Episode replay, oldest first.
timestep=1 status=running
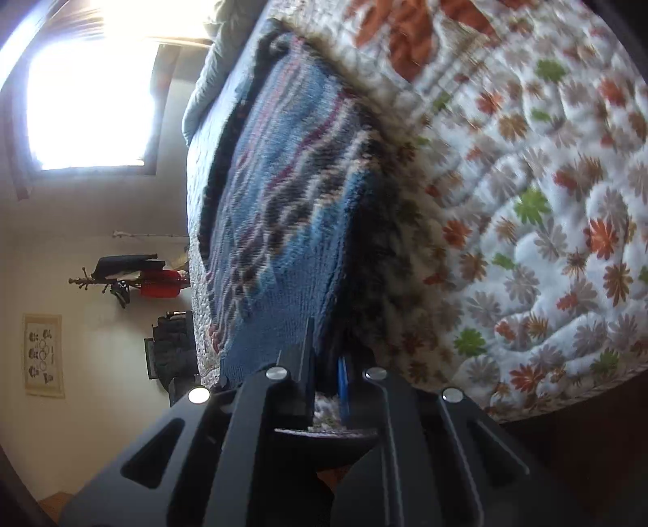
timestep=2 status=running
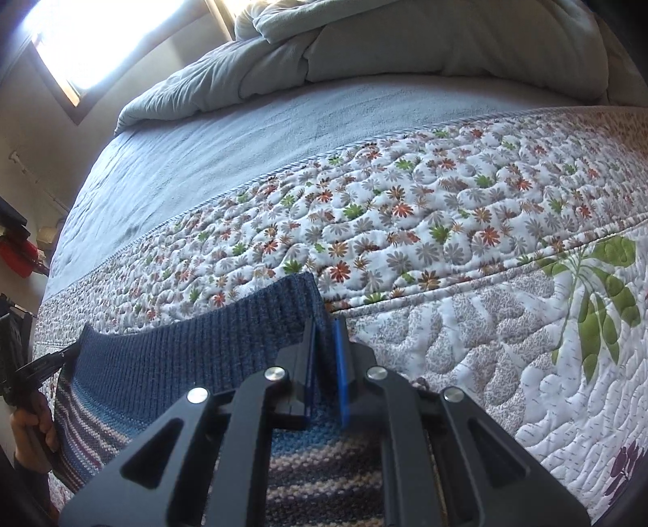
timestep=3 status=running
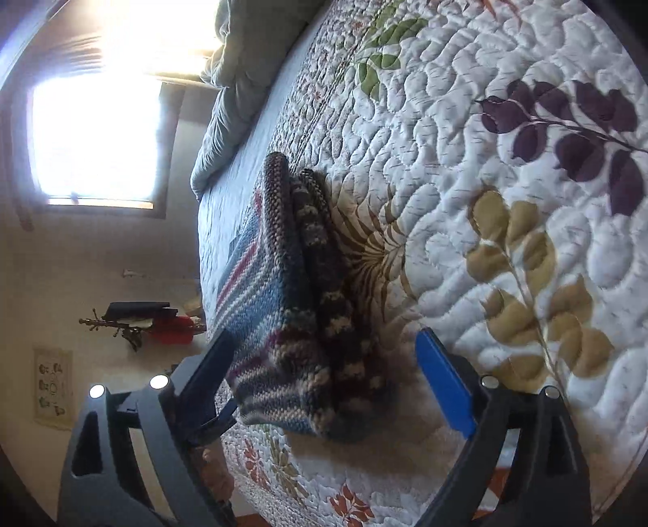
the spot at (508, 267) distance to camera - 0.084 m
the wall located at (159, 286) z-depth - 2.377 m
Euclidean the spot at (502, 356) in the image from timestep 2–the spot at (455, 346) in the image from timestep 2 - 0.029 m
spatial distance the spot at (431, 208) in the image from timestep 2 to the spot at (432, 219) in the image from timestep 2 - 0.009 m
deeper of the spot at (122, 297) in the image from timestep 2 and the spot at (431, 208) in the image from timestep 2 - The spot at (122, 297) in the image from timestep 2
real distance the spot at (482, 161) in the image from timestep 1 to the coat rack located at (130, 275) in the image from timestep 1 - 2.518 m
